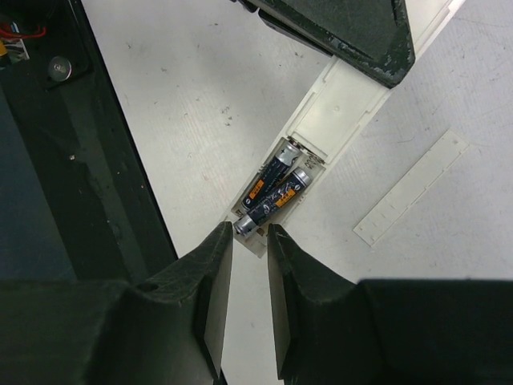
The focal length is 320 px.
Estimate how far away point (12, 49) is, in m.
0.383
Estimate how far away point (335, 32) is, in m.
0.119
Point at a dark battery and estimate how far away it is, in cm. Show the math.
Pixel: (296, 182)
Edge pixels: (238, 232), (305, 174)
Span in the image = sqrt((305 - 238)^2 + (232 - 174)^2) = 89 px
Actual span ≈ 4.3 cm
Distance from the camera = focal length * actual span / span in the image = 320 * 4.3 / 89 = 15.5 cm
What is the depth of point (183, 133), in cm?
37.0
